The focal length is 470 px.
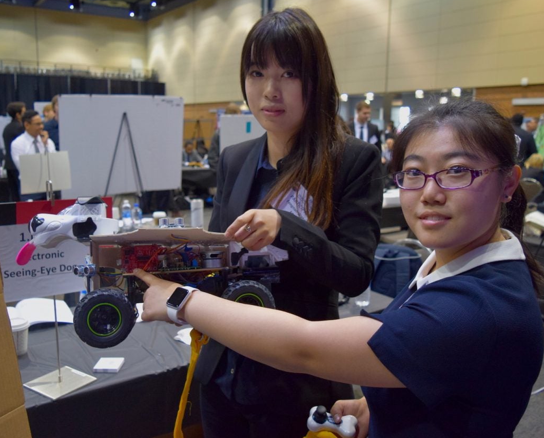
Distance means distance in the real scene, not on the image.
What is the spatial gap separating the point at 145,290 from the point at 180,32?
1910 cm

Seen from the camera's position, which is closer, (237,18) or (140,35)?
(237,18)

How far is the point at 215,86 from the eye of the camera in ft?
54.4

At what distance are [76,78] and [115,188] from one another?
54.7 ft

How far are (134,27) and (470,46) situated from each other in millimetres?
15425

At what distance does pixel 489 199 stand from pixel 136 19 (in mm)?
21910

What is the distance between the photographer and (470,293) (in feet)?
1.92

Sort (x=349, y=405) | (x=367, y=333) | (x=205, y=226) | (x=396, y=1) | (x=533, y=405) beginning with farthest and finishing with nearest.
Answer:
(x=396, y=1), (x=205, y=226), (x=533, y=405), (x=349, y=405), (x=367, y=333)

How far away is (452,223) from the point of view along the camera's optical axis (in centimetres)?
65

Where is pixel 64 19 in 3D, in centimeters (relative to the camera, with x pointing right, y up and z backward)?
(-807, 777, -1851)

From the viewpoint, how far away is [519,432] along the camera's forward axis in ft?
7.73

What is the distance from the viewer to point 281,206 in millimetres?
916

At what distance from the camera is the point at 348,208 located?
92cm

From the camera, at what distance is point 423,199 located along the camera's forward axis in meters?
0.67

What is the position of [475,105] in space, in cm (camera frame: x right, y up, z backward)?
(31, 17, -72)

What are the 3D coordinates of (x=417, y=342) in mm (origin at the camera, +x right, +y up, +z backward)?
(177, -151, -571)

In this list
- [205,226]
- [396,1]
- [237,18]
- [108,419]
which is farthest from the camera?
[237,18]

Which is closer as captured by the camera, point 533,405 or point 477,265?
point 477,265

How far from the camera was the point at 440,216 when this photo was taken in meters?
0.66

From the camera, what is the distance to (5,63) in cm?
1746

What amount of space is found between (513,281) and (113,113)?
3.02m

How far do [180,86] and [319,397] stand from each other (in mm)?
18950

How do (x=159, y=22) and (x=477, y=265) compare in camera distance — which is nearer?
(x=477, y=265)
